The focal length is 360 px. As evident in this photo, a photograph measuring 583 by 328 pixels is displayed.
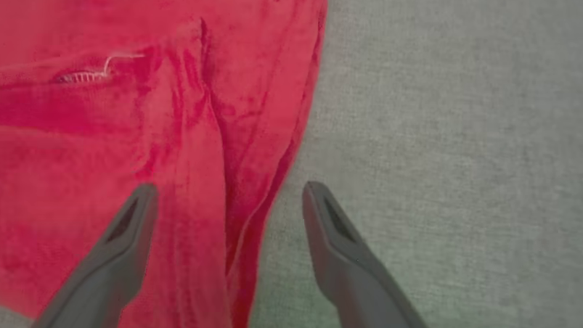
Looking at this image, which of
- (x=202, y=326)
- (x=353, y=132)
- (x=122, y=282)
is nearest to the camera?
(x=122, y=282)

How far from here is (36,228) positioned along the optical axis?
0.13 m

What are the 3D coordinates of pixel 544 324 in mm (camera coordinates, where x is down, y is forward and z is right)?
(56, 144, 87)

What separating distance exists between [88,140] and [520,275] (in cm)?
17.9

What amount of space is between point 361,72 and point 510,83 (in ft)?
0.23

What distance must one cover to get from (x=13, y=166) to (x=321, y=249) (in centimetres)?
13.6

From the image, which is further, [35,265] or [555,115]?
[555,115]

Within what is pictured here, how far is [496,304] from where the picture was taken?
0.14 m

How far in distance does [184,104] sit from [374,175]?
0.09m

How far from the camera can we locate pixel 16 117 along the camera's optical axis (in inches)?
5.80

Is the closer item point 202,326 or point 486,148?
point 202,326

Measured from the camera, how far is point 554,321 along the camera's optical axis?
0.14m

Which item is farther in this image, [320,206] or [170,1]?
[170,1]

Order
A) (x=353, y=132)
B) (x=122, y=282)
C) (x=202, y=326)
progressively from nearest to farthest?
(x=122, y=282) < (x=202, y=326) < (x=353, y=132)

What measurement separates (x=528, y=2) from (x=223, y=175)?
0.21 meters

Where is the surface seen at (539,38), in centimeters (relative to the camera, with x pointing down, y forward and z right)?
(-6.7, 20.6, 13.0)

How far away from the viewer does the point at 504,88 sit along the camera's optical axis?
18.7cm

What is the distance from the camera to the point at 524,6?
0.717 ft

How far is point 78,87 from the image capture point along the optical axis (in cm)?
14.9

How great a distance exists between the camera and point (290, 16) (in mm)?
181

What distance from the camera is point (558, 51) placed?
0.20m

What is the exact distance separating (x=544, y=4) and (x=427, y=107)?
0.368 ft

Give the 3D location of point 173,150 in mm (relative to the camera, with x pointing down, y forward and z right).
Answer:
(-5, 141, -48)
